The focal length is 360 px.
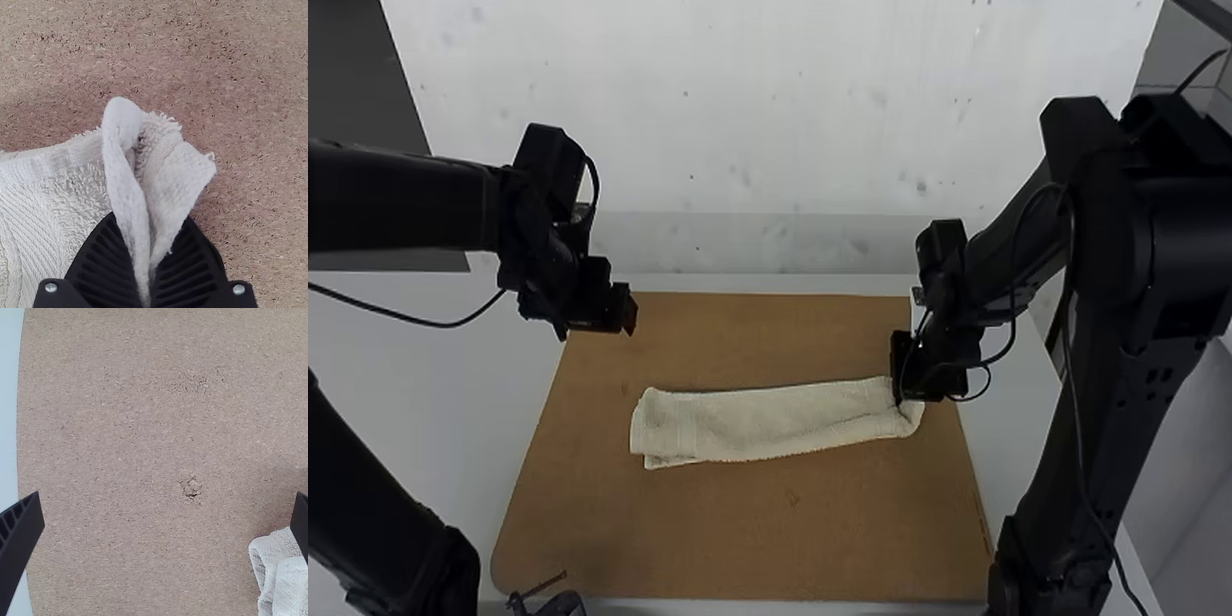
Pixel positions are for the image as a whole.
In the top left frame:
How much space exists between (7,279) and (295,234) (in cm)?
11.5

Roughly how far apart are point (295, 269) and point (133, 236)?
0.214 ft

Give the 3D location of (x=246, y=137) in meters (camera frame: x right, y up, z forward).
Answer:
(0.033, 0.006, 0.123)

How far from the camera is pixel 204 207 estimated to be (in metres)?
0.125

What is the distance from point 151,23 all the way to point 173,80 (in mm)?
24

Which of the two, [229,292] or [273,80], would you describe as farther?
[273,80]

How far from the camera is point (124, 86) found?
0.414 feet

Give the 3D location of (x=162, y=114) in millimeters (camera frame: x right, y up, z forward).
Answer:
(3, 14, 125)

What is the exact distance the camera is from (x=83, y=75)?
0.419 feet

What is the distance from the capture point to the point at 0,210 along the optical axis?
12.5 centimetres

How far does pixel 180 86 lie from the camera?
4.90 inches

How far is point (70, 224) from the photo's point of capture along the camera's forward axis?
0.124m

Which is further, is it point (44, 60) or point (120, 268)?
point (44, 60)

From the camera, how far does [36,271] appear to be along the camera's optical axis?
12.3 cm

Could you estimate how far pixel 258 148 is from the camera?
0.402ft

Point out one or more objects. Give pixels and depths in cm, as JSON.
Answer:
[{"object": "towel", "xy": [24, 205], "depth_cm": 12.5}]

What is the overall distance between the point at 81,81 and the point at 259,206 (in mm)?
80
